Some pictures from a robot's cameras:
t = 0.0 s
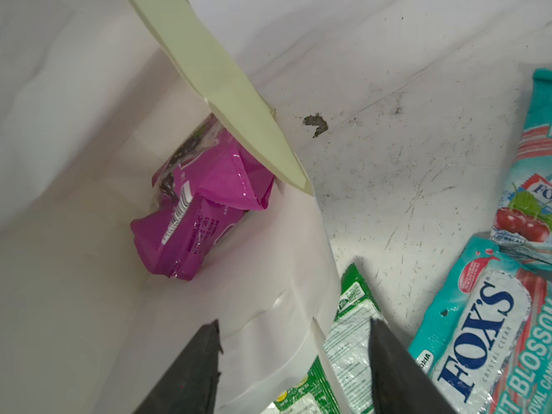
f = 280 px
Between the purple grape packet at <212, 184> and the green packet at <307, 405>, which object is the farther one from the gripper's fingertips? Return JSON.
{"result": "green packet"}
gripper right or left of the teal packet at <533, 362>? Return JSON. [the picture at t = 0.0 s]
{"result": "left"}
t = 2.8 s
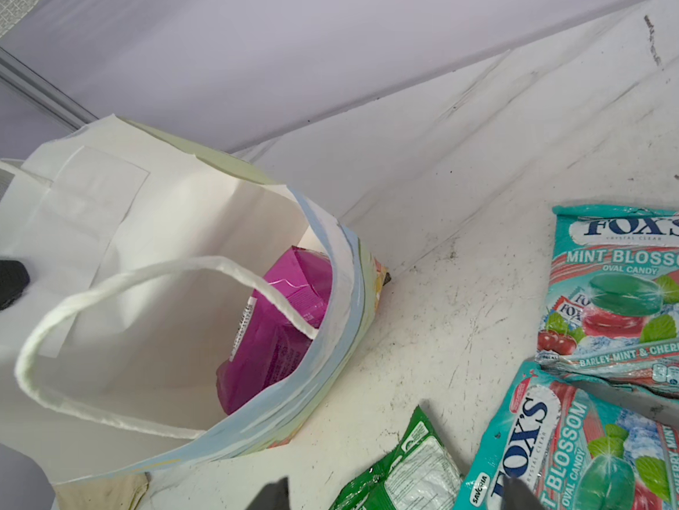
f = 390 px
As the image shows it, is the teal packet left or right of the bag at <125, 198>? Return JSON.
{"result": "right"}
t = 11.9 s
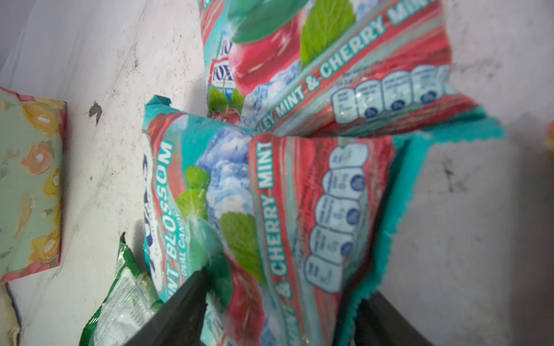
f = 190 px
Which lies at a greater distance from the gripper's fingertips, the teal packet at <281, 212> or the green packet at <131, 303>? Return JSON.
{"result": "green packet"}
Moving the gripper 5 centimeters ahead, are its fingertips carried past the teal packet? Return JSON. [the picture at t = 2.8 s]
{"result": false}
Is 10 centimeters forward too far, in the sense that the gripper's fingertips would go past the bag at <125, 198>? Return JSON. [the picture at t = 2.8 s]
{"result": false}
